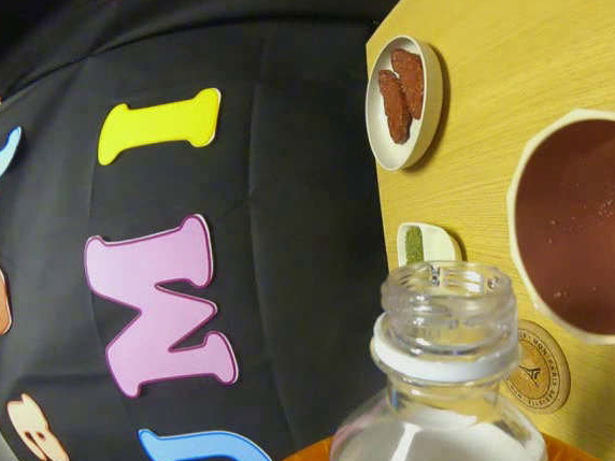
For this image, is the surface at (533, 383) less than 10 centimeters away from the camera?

no

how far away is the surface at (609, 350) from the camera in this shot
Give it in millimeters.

152

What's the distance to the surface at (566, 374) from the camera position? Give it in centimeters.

18.6

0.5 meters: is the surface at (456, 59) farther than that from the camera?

no

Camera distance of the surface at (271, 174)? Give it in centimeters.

70.8

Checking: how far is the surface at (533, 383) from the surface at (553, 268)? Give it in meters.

0.188

